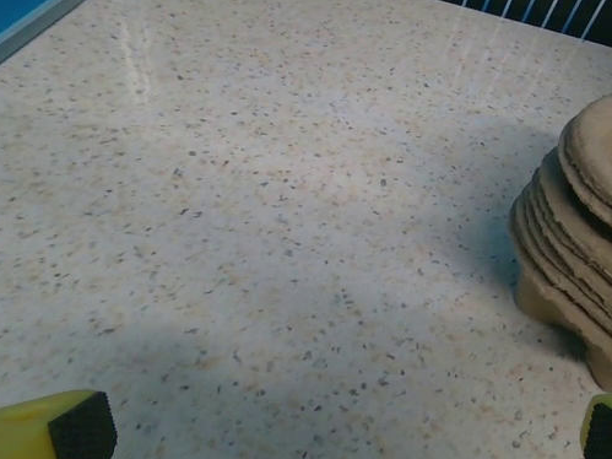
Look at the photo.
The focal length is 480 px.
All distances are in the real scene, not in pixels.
Euclidean distance pixel x=503, y=151 to pixel x=339, y=444: 20.1 cm
pixel x=372, y=196 depth (from camera): 24.2 cm
distance between pixel x=537, y=231 and pixel x=372, y=196: 9.6 cm
measured depth of pixel x=465, y=59: 34.7 cm
pixel x=168, y=309 z-depth: 18.9 cm
distance from camera to pixel x=537, y=231: 16.0 cm
